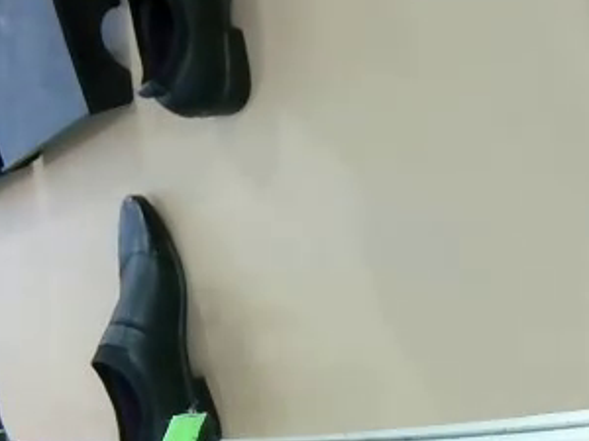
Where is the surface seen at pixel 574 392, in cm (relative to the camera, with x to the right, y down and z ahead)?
(18.8, 11.9, 44.9)

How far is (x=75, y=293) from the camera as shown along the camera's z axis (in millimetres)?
867

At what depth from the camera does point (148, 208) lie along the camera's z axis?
72.5 centimetres

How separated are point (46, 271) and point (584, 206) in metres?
0.713

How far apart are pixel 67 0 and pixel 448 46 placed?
0.437 meters

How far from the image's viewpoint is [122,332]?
0.665 metres

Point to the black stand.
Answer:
(12,67)

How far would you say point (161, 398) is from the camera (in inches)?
25.39

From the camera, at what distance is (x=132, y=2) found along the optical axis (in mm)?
615

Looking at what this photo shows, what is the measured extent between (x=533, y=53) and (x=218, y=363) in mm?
416

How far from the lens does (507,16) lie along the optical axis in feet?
1.542

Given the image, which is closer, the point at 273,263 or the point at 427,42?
the point at 427,42

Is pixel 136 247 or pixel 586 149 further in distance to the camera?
pixel 136 247

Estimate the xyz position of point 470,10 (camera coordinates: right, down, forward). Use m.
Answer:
(0.125, -0.153, 0.490)

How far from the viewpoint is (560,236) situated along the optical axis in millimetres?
452

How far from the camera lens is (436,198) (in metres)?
0.517

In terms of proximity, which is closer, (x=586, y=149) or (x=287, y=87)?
(x=586, y=149)

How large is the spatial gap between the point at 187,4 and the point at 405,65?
0.639ft
